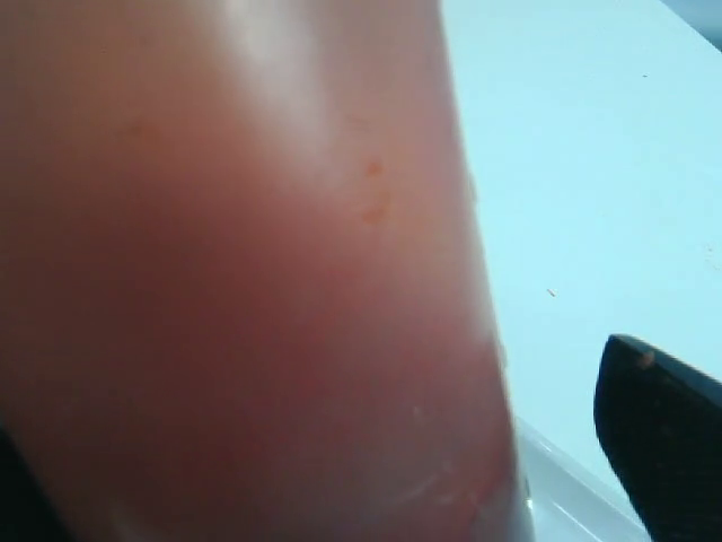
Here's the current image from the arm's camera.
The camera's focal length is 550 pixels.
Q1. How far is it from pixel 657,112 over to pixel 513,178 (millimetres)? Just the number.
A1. 173

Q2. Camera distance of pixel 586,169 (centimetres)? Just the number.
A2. 36.8

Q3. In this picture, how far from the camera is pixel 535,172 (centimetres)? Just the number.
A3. 35.6

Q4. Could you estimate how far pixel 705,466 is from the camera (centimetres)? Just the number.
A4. 7.7

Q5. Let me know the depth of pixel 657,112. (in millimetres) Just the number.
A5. 436

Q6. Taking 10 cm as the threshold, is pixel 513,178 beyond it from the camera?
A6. yes

